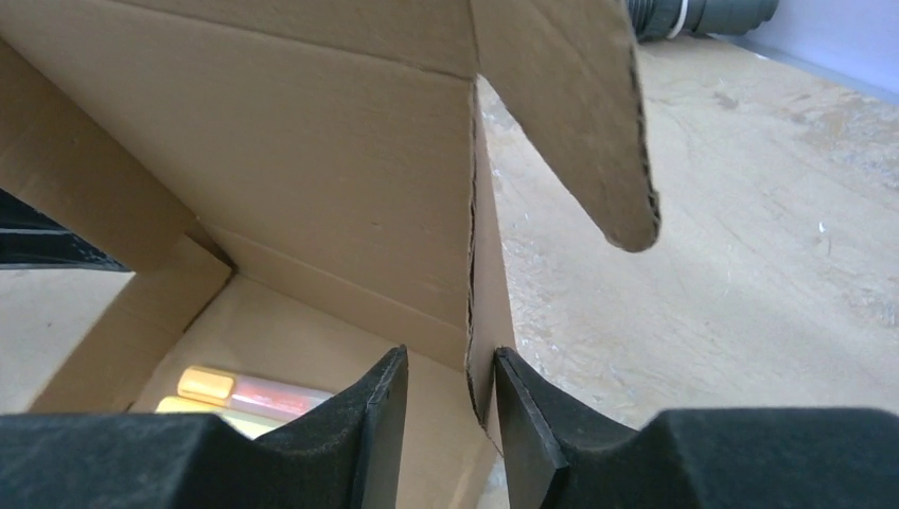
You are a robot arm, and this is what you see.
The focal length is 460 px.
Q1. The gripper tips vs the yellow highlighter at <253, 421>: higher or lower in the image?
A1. higher

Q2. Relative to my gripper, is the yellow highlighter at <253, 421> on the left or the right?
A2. left

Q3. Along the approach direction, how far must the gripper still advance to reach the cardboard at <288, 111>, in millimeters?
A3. 42 mm

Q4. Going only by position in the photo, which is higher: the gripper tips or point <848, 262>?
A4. point <848, 262>

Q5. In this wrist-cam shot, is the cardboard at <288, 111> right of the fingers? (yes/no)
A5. no

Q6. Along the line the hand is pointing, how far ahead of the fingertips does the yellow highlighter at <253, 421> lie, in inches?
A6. 1.9 in

